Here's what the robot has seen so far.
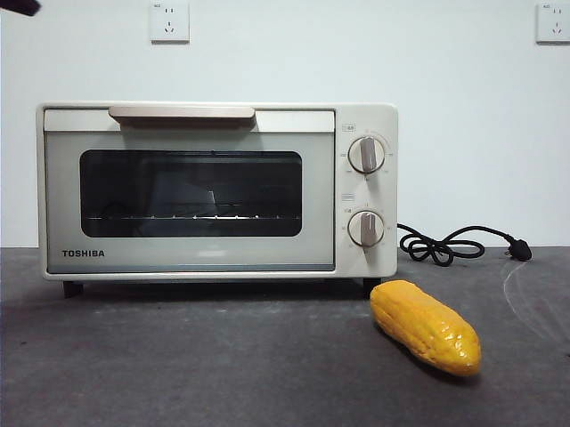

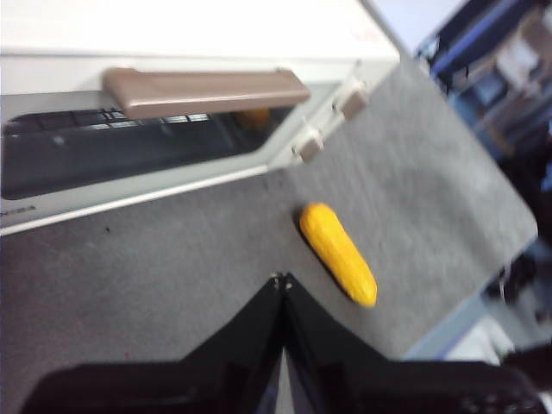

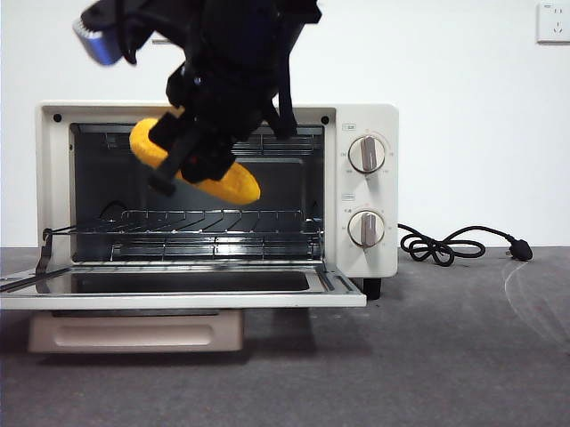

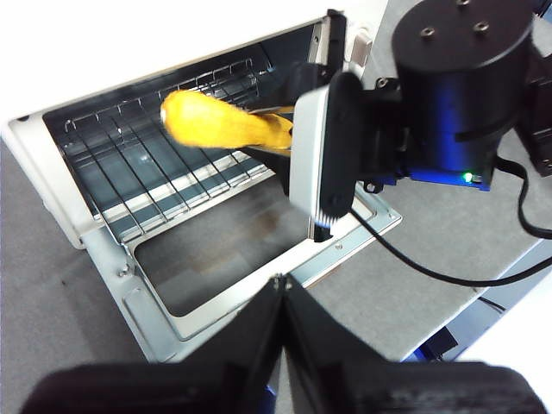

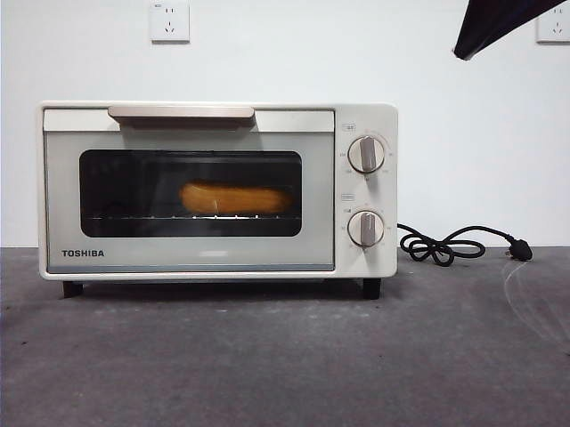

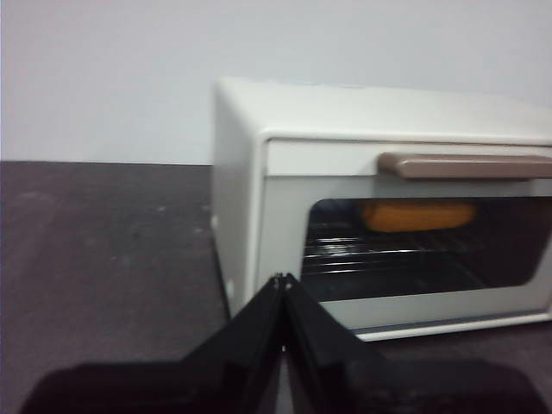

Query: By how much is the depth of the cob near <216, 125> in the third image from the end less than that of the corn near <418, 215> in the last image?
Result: 6.0 inches.
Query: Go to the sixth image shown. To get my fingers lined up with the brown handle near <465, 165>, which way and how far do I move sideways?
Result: Right 4.4 inches.
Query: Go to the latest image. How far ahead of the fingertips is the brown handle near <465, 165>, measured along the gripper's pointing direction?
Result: ~5.1 inches.
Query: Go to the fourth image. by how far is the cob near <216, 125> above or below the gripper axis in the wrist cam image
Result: Up 1.5 inches.
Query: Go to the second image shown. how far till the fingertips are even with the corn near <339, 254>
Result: ~11.6 inches.
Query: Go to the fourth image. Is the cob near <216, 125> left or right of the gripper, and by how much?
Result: Left 1.5 inches.
